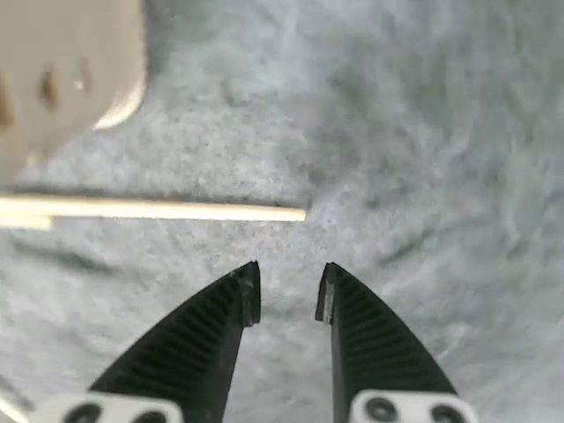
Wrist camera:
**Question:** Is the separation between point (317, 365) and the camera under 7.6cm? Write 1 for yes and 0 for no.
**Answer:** 0

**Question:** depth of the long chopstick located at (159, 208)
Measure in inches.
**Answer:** About 5.7in.

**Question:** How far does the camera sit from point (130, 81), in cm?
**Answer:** Estimated at 12.7cm.

